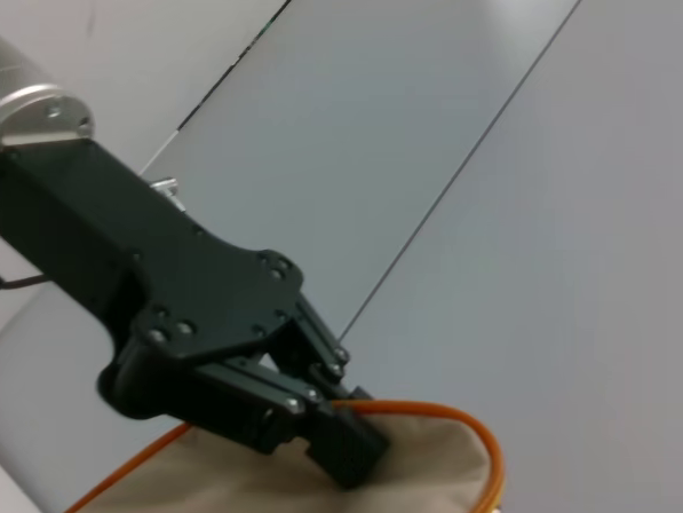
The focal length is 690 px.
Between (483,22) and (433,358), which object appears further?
(483,22)

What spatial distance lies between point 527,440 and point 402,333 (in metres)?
0.138

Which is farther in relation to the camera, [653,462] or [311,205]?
[311,205]

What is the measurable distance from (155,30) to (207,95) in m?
0.111

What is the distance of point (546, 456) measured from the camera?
1.655ft

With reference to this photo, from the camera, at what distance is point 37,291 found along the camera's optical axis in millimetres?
819

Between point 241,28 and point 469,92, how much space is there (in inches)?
13.41

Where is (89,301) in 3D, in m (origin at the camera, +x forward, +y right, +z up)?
(0.183, -0.066, -0.012)

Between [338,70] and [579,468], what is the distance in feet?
1.677

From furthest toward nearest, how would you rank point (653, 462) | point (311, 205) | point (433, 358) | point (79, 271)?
point (311, 205) → point (433, 358) → point (653, 462) → point (79, 271)

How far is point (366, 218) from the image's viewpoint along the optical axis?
680 mm

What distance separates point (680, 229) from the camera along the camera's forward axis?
0.548m

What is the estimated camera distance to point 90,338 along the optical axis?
74.7cm

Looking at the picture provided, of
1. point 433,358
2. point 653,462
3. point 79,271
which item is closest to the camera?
point 79,271

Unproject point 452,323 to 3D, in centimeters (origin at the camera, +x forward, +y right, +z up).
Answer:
(58.6, 9.4, -5.7)

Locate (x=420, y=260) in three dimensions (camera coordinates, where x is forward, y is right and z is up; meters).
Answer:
(0.630, 0.072, -0.004)

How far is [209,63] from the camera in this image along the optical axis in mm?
879

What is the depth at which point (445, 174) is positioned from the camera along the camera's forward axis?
667 millimetres

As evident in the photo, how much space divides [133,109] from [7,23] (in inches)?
6.59

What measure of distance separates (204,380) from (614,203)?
496 mm

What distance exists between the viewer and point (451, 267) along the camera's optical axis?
24.18 inches

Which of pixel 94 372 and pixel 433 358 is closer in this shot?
pixel 433 358

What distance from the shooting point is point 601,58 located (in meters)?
0.660
